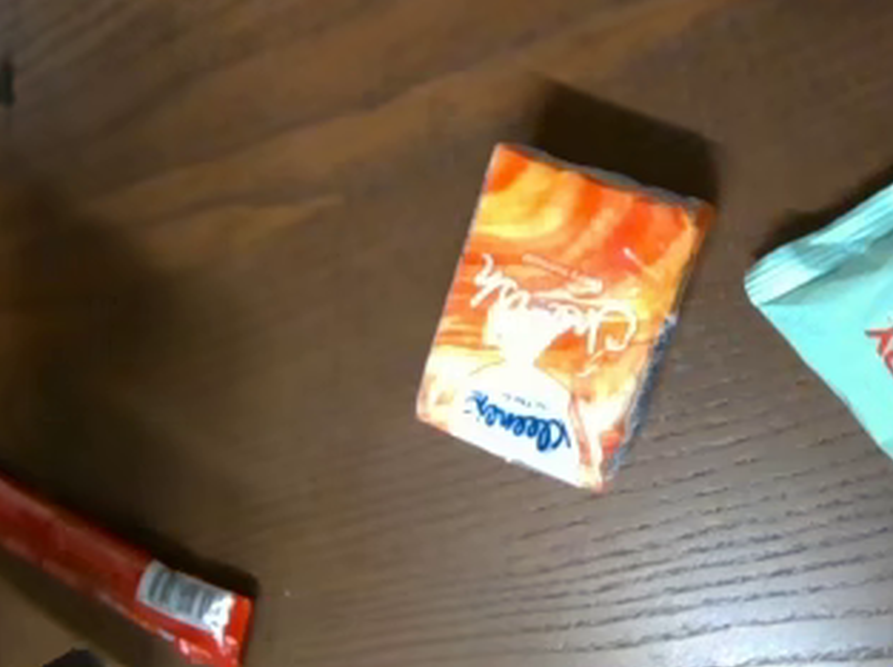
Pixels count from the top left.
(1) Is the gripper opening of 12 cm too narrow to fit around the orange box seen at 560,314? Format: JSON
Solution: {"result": false}
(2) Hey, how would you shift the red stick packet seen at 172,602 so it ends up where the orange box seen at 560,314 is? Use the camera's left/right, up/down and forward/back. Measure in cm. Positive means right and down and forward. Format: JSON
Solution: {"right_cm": 12.4, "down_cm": -8.9, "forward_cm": -9.4}
